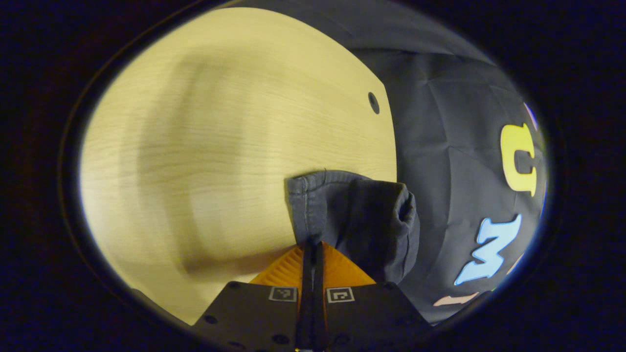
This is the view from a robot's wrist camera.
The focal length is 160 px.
Please compute the straight-line distance between the point at 192,140 and the point at 247,68. Answer in centimetres.
Roughly 8.8 cm.
Which is the closer of the two, the point at 283,204 or the point at 355,169?
The point at 283,204, I think.
Measure how far the point at 421,221 and the point at 283,204 are from each other. Answer in centimetres.
About 63.3 cm, straight-line.
What distance is the point at 397,149 from the camera at, in centimetres?
58.3 cm or so.
Could you estimate how far the point at 192,140 is from the camera, in centimetres?
That's 7.6 cm.
What distance separates the point at 247,68 from the camera, in centimetres?
About 9.7 cm.
